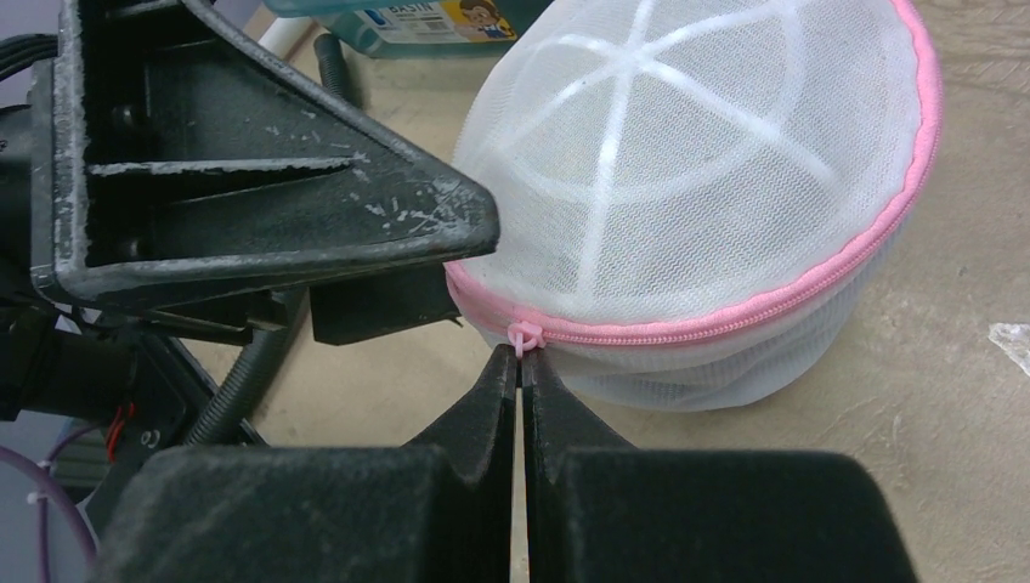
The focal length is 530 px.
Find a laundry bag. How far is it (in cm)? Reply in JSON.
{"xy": [699, 140], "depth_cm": 13.4}
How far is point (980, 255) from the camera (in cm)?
21.5
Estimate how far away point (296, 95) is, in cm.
11.9
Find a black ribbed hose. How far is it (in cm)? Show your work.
Pixel: (241, 394)
Edges: (236, 361), (271, 383)
Apparent size = √((271 − 236)² + (383 − 361)²) = 41 px
Actual size ≈ 2.7 cm
Depth = focal length × actual size / apparent size = 530 × 2.7 / 41 = 34.9 cm
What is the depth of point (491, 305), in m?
0.14
